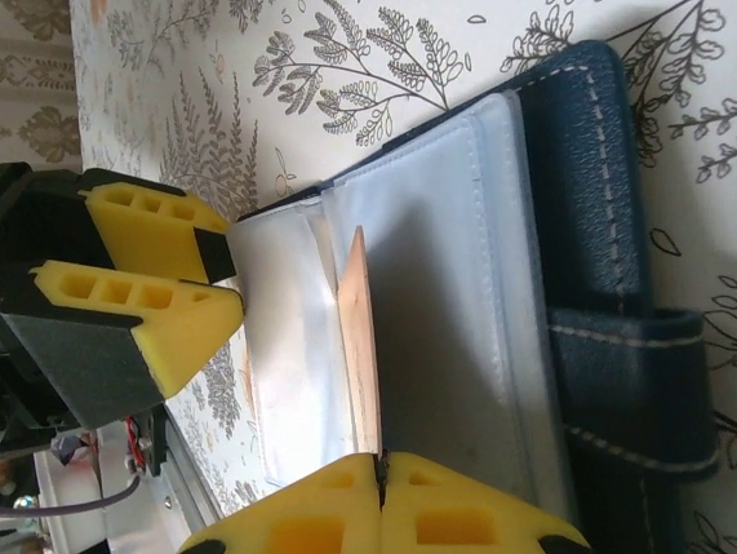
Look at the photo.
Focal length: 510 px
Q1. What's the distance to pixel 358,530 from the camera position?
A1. Pixel 358,530 is at a depth of 6.4 centimeters.

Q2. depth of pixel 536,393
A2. Along the camera's viewing axis, pixel 536,393 is 8.6 centimeters out.

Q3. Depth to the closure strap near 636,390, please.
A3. Relative to the camera, the closure strap near 636,390 sits at a depth of 7.2 centimeters.

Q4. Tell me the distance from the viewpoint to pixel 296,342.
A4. The photo places pixel 296,342 at a depth of 16.6 centimeters.

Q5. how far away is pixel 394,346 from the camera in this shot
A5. The distance between the lens and pixel 394,346 is 12.2 centimeters.

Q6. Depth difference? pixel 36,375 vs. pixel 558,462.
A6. Pixel 36,375 sits deeper in the scene than pixel 558,462, by 7.9 centimeters.

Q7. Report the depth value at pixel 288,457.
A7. The distance between the camera and pixel 288,457 comes out to 18.0 centimeters.

